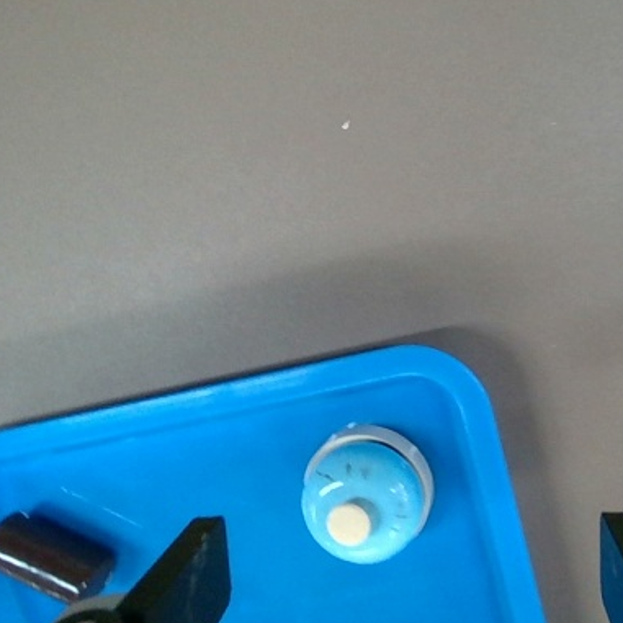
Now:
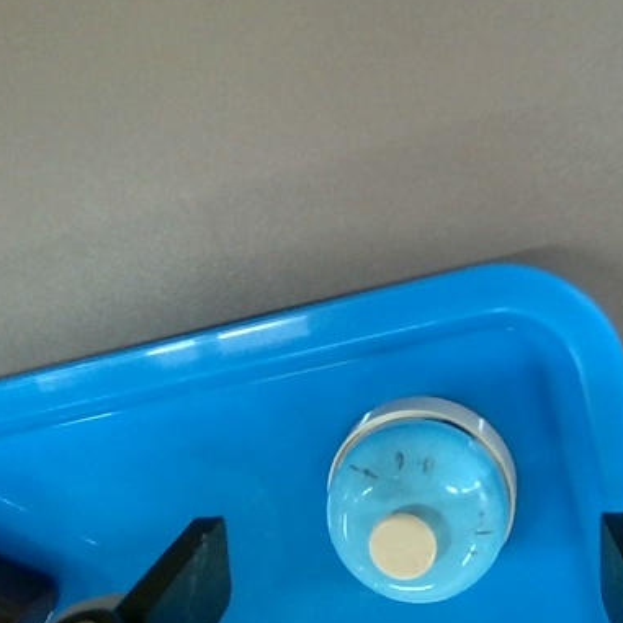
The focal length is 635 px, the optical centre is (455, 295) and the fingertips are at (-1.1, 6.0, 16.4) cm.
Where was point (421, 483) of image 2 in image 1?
[361, 484]
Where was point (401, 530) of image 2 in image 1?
[347, 514]
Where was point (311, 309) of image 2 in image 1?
[291, 370]
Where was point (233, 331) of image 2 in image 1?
[239, 383]
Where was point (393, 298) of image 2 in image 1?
[343, 365]
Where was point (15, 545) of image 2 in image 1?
[85, 525]
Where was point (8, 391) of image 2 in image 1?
[83, 421]
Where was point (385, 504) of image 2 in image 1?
[338, 497]
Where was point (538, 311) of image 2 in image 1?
[435, 376]
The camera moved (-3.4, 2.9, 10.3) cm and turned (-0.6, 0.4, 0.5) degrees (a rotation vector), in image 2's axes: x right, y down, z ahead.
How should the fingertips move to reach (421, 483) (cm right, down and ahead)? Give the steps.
Match in image 1: (361, 484)
Lens distortion: small
Without the rotation = (361, 484) rotated by (0.6, -0.4, -0.5) degrees = (358, 478)
Disparity in x = 358 - 421 = -63 px
Pixels from centre = 358 - 455 = -97 px
Depth = (focal length · move right - pixels from centre · move ahead) / disparity = (635 · (-3.4) - (-97) · 10.3) / (-63) = (-2159 - (-999.1)) / (-63) = -1159.9 / (-63) = 18.4 cm
Right of the camera = (x - centre x) · depth / focal length = (421 - 455) · 18.4 / 635 = -1.0 cm
Down from the camera = (y - centre y) · depth / focal length = (483 - 295) · 18.4 / 635 = 5.4 cm
From the fingertips = (right, down, depth) - fingertips = (-1.0, 5.4, 18.4) - (-1.1, 6.0, 16.4) = (0.1, -0.6, 2.0) cm
If I closed now, would that point be between the fingertips? no
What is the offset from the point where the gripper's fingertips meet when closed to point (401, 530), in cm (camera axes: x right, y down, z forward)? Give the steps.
Match in image 1: (347, 514)
Lens distortion: small
Without the rotation = (347, 514) rotated by (0.6, -0.4, -0.5) degrees = (345, 508)
Disparity in x = 345 - 401 = -56 px
Pixels from centre = 345 - 455 = -110 px
Depth = (focal length · move right - pixels from centre · move ahead) / disparity = (635 · (-3.4) - (-110) · 10.3) / (-56) = (-2159 - (-1133)) / (-56) = -1026 / (-56) = 18.3 cm
Right of the camera = (x - centre x) · depth / focal length = (401 - 455) · 18.3 / 635 = -1.6 cm
Down from the camera = (y - centre y) · depth / focal length = (530 - 295) · 18.3 / 635 = 6.8 cm
From the fingertips = (right, down, depth) - fingertips = (-1.6, 6.8, 18.3) - (-1.1, 6.0, 16.4) = (-0.5, 0.8, 1.9) cm
If I closed now, would that point be between the fingertips? no
